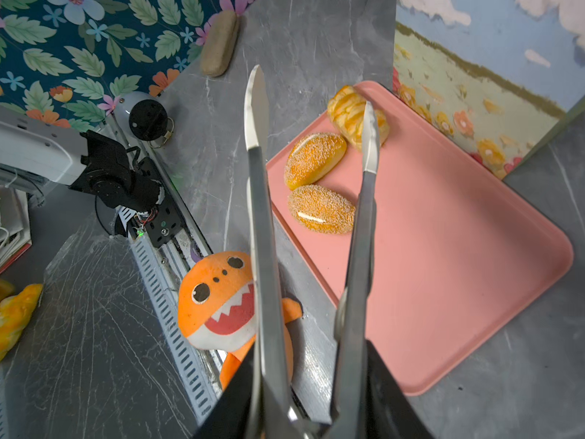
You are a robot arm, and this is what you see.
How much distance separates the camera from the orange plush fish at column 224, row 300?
Depth: 31.1 centimetres.
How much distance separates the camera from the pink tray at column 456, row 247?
Depth: 31.2 centimetres.
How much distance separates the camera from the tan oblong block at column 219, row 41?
Depth: 54.6 centimetres.
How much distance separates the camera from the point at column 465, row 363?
Depth: 28.2 centimetres.
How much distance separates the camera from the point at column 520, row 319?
Depth: 27.2 centimetres.
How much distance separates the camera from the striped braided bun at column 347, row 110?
Depth: 37.6 centimetres.
